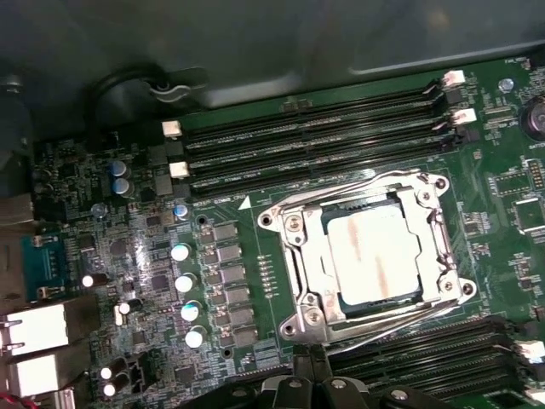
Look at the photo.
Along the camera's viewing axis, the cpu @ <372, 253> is 0.17 m out.
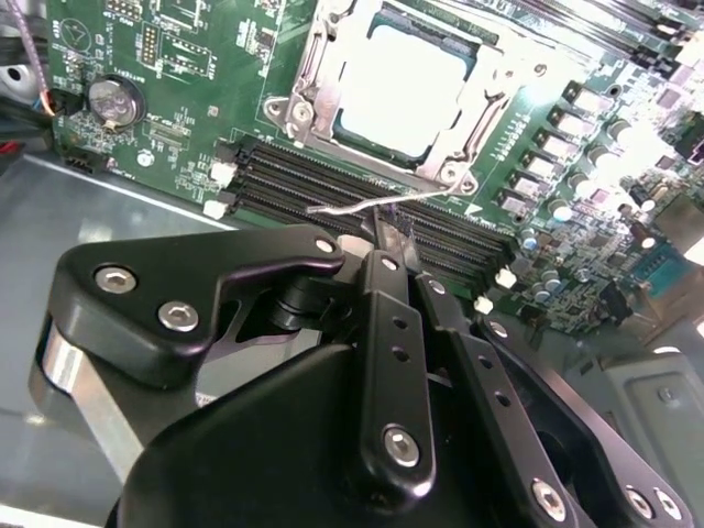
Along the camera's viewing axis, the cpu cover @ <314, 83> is 0.18 m out.
